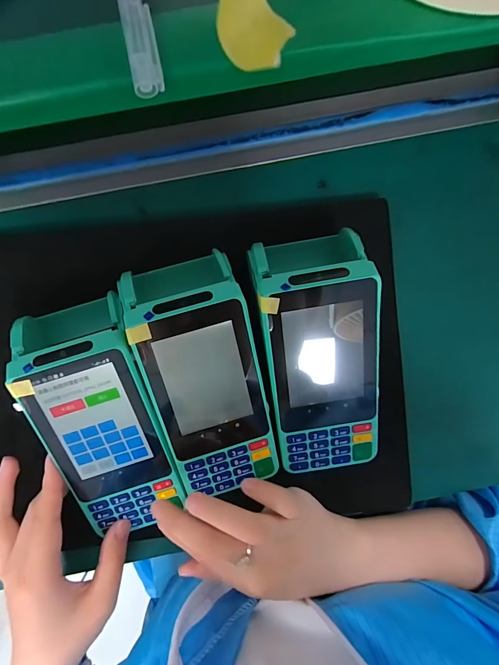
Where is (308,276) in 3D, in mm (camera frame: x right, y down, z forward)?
(35, -33, 222)

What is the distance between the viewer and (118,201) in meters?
0.276

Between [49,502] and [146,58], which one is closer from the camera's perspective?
[146,58]

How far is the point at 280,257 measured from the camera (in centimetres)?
26.1

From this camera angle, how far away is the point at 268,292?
8.59 inches

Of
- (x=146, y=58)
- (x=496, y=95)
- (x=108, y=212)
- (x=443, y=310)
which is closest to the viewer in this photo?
(x=146, y=58)

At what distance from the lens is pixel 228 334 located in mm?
222

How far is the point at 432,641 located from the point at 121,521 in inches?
7.98

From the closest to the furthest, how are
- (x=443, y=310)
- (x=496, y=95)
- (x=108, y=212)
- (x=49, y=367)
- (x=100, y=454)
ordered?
(x=49, y=367) → (x=100, y=454) → (x=108, y=212) → (x=496, y=95) → (x=443, y=310)

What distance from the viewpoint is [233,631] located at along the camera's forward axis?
0.217 m

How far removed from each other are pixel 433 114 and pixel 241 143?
0.155 metres

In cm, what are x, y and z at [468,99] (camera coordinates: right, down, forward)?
(16.9, -17.9, 30.3)

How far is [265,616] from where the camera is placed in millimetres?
227

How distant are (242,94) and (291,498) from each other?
11.75 inches

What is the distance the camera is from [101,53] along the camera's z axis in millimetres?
171

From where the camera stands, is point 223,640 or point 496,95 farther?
point 496,95

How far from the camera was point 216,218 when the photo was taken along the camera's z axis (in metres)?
0.282

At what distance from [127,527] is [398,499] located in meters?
0.223

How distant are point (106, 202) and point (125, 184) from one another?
20mm

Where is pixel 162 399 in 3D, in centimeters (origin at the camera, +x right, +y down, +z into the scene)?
(-5.8, 4.5, 22.0)

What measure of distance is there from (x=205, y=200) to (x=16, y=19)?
139mm

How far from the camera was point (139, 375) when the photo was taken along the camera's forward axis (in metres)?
0.214

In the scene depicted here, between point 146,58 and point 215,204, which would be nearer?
point 146,58
